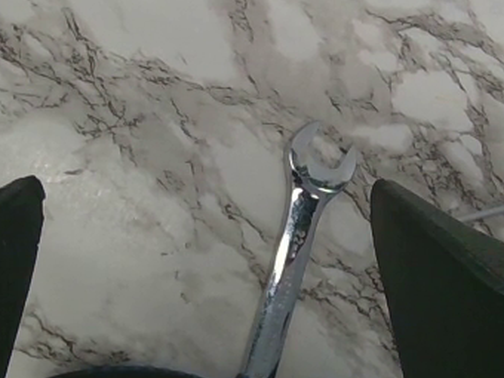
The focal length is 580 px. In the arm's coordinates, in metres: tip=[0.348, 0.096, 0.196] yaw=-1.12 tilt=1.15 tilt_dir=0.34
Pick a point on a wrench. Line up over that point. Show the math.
Wrench: pixel (289, 263)
Where the gripper would land: (139, 237)
Error right in the picture ≈ 0.085 m
Error up in the picture ≈ -0.013 m
Picture right, in the arm's axes = (cos(yaw), sin(yaw)) = (cos(-1.12), sin(-1.12)) = (0.436, -0.900)
Picture up, in the arm's axes = (-sin(yaw), cos(yaw)) = (0.900, 0.436)
Move = error right × picture right + error up × picture up = 0.085 × (0.436, -0.900) + (-0.013) × (0.900, 0.436) = (0.025, -0.082) m
Target = tip + move = (0.348, 0.096) + (0.025, -0.082) = (0.373, 0.014) m
Distance to move = √(0.025² + (-0.082)²) = 0.086 m
Lined up to begin with (within 0.02 m)? 0.086 ≥ 0.02, so no
